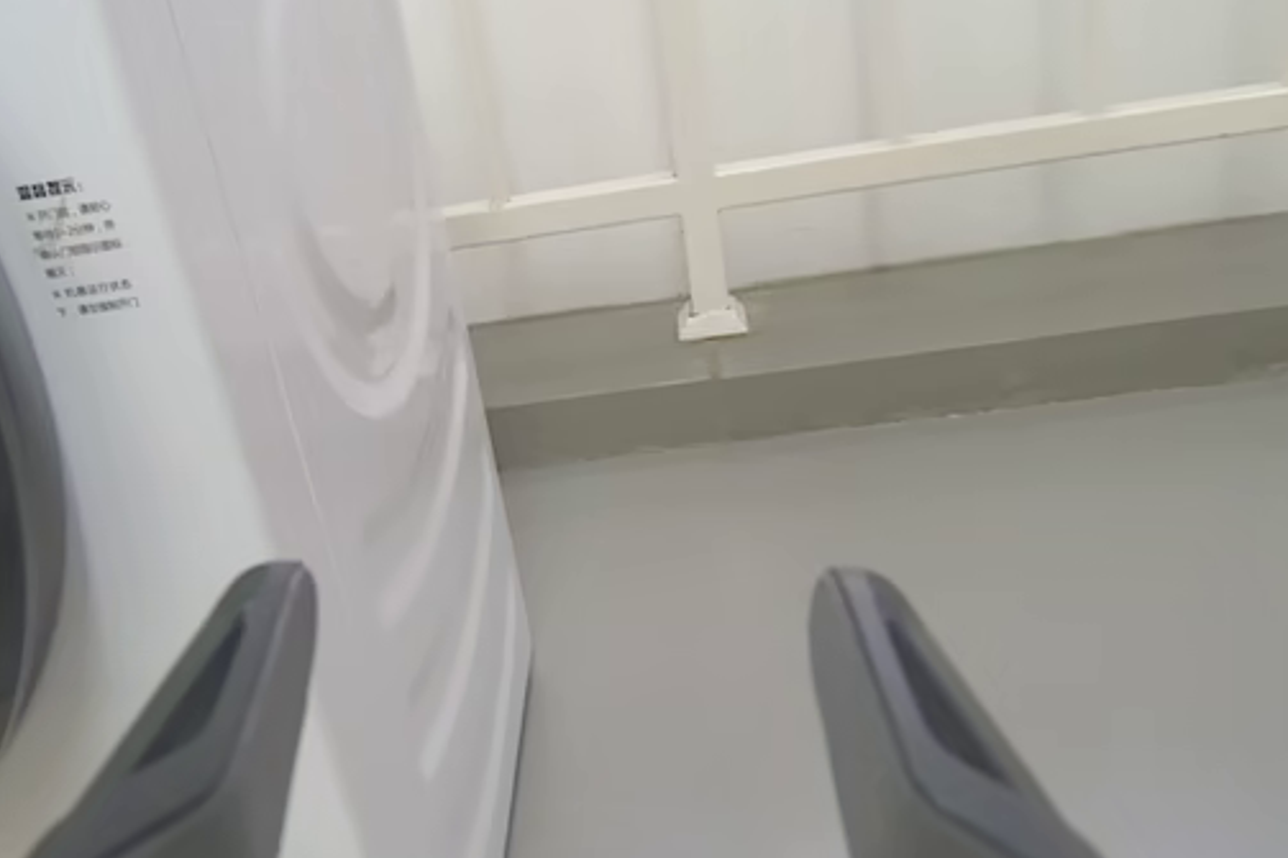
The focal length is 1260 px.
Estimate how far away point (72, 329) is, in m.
0.426
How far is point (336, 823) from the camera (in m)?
0.516
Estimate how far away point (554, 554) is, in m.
1.151
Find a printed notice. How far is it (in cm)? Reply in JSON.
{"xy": [78, 242], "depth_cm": 41.2}
